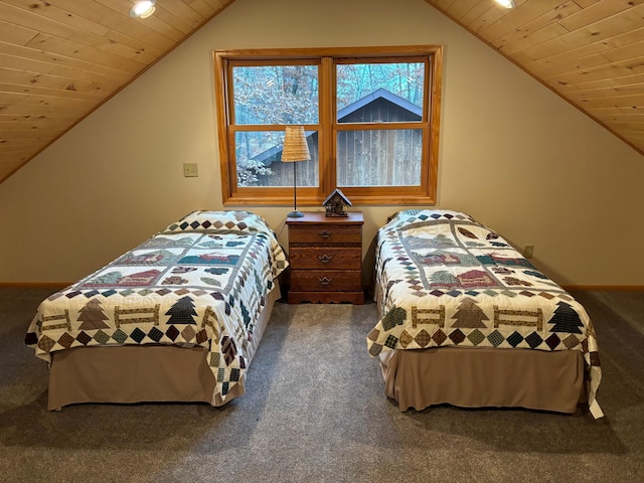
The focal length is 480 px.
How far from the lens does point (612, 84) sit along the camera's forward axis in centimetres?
251

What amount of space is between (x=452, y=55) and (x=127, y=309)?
2594mm

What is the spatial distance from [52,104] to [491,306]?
2722 millimetres

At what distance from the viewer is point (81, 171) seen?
353 cm

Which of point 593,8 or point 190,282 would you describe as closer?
point 593,8

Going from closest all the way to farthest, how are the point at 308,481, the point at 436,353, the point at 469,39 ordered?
the point at 308,481, the point at 436,353, the point at 469,39

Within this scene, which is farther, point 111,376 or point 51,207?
point 51,207

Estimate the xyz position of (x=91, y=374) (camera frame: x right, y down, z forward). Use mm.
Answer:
(-1038, 599, 2146)

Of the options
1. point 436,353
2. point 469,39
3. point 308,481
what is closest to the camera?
point 308,481

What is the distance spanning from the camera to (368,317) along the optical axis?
312 cm

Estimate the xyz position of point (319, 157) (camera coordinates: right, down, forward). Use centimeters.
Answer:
(-2, -62, 352)

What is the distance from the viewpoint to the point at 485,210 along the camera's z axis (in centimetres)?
350

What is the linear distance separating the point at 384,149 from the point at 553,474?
7.77ft

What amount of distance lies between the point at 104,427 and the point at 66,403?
10.4 inches

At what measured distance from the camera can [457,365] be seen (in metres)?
2.09

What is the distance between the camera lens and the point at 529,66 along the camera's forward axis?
10.1ft

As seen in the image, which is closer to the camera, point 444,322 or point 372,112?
point 444,322

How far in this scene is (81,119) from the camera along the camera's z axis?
3402mm

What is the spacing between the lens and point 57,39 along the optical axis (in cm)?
219

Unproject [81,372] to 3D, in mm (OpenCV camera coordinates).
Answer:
(-1083, 590, 2146)

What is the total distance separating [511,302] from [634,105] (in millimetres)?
1448

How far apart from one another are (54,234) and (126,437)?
228 centimetres

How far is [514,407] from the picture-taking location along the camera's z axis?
2125 mm
